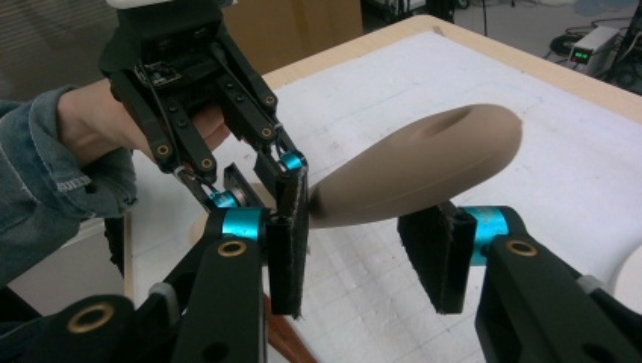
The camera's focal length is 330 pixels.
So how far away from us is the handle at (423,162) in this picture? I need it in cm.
7.7 centimetres

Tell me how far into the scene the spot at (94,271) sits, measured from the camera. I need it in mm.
1206 millimetres

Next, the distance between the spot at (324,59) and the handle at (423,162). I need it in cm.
54.1 centimetres

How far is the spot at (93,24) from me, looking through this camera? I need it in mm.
2072 millimetres

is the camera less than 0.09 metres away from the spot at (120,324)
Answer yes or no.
yes

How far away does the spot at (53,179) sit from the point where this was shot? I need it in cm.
24.8 centimetres

